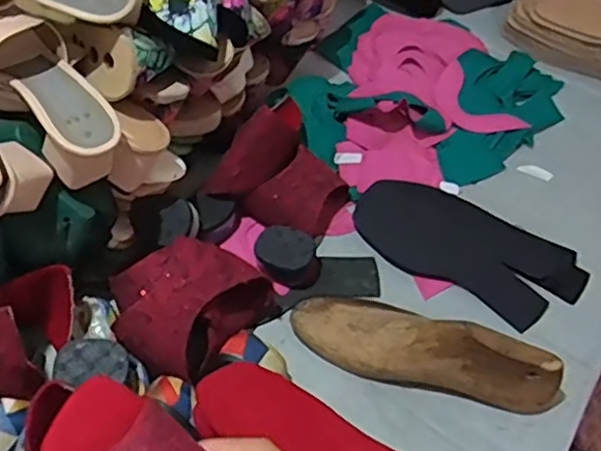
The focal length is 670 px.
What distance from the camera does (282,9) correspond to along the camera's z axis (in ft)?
2.40

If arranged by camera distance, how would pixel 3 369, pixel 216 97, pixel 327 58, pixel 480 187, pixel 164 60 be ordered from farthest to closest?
pixel 327 58
pixel 480 187
pixel 216 97
pixel 164 60
pixel 3 369

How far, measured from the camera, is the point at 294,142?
28.20 inches

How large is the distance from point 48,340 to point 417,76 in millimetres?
567

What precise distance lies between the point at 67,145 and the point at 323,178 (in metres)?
0.29

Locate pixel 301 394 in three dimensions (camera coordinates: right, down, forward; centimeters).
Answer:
(0.0, 14.1, 57.4)

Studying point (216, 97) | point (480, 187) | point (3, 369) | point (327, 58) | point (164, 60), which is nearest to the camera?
point (3, 369)

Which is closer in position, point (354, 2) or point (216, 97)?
point (216, 97)

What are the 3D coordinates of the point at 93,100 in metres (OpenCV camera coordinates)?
(-0.174, -0.105, 0.549)

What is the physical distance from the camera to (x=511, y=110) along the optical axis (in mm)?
871

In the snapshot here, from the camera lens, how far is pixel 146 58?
0.57 m

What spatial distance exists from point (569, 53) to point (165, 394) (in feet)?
2.35

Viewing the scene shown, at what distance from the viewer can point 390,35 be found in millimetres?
937

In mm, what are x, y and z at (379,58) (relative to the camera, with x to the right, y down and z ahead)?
(110, -233, 931)

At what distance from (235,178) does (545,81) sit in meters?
0.48

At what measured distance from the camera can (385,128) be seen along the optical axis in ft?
2.65

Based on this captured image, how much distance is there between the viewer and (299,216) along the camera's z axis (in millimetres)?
713

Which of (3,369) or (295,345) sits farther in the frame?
(295,345)

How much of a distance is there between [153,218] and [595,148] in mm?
552

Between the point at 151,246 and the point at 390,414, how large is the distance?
0.894 ft

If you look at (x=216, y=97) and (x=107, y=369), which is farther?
(x=216, y=97)

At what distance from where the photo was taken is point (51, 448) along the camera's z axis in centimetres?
38.6

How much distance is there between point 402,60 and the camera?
2.912ft
